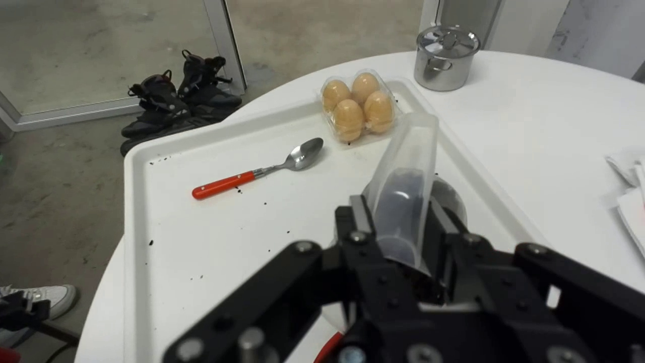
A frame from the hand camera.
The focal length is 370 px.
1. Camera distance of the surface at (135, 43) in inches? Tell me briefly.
I'd estimate 89.1 in.
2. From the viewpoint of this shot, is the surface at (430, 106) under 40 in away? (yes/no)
yes
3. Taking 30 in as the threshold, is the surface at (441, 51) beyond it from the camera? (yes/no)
no
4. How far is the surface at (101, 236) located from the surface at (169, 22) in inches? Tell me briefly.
My estimate is 56.8 in.
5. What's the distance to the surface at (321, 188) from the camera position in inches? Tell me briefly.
That's 19.6 in.
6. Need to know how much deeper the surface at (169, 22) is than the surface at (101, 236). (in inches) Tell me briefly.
By about 32.0 in.
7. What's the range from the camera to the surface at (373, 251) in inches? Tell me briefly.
Approximately 4.7 in.
